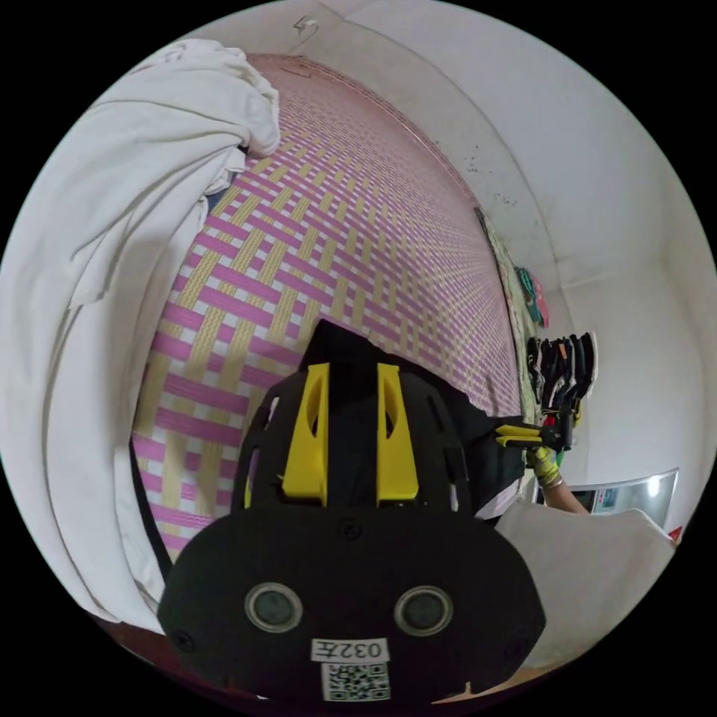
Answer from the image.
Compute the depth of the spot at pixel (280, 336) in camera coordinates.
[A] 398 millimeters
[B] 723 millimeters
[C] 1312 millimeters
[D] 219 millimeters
[D] 219 millimeters
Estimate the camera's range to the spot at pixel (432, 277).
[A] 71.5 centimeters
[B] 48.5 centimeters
[B] 48.5 centimeters
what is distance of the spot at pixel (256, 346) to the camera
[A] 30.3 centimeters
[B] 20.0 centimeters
[B] 20.0 centimeters
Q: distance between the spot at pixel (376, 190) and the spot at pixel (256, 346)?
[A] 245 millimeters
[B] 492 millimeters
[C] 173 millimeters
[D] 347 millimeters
[B] 492 millimeters
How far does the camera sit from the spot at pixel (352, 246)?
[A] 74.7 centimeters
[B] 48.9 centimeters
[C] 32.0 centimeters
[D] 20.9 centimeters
[C] 32.0 centimeters
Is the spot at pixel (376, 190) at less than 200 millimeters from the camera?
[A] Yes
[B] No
[B] No
